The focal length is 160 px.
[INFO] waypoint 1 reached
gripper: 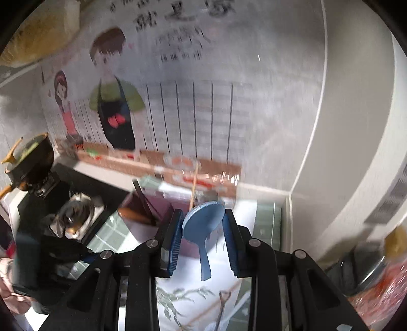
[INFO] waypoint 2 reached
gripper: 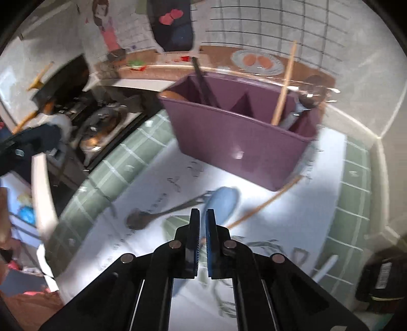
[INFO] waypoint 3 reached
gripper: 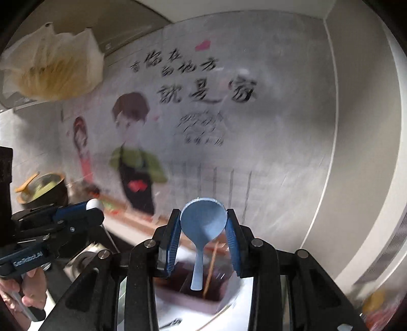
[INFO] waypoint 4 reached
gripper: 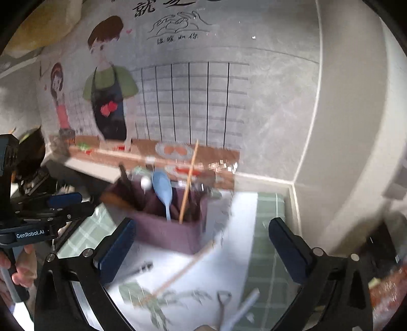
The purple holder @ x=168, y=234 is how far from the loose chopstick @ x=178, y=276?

~0.09 m

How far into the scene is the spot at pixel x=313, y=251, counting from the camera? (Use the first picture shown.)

Roughly 0.19 m.

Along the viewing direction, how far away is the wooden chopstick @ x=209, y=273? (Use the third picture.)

It's 0.31 m away.

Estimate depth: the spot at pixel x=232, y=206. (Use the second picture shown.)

0.20 m from the camera.

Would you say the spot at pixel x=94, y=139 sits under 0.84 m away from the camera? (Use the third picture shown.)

yes

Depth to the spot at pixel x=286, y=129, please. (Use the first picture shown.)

It's roughly 0.28 m from the lens.

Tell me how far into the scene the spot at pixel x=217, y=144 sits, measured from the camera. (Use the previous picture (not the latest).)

Around 0.34 m.

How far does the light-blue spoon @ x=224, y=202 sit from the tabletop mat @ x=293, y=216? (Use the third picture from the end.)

Roughly 0.10 m.

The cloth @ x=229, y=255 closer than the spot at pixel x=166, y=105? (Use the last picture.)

yes

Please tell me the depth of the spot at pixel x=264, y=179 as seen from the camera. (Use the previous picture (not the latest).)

About 0.32 m from the camera.

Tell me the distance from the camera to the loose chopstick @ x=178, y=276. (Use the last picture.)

I'd say 0.23 m.

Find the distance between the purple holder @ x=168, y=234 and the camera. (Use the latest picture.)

It's about 0.23 m away.

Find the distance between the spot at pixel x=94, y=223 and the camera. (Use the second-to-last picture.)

Looks like 0.12 m.

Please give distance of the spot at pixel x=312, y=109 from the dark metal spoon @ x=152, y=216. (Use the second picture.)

Straight line: 0.25 m.

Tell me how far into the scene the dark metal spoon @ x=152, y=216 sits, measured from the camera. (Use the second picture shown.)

It's 0.21 m away.

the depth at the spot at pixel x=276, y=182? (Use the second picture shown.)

Its depth is about 0.18 m.

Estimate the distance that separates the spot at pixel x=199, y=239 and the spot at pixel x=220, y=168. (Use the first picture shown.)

It's about 0.29 m.

